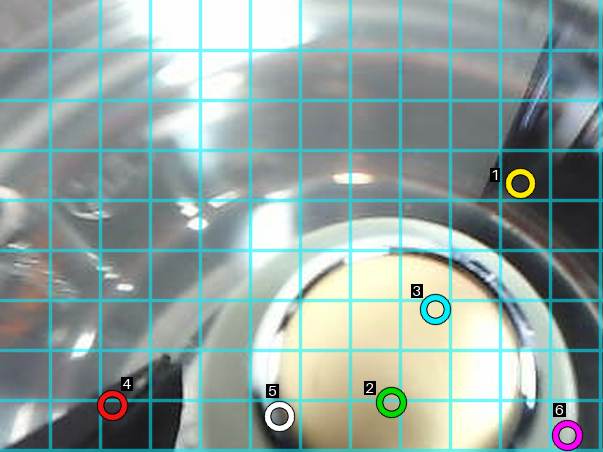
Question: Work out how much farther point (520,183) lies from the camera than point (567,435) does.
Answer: Roughly 4.4 inches

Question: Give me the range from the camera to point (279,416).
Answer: Roughly 5.2 inches

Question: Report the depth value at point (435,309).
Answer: Roughly 5.3 inches

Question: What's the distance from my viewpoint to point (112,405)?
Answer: Roughly 4.5 inches

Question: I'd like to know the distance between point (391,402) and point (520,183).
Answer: Roughly 5.8 inches

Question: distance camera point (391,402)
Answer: Roughly 5.1 inches

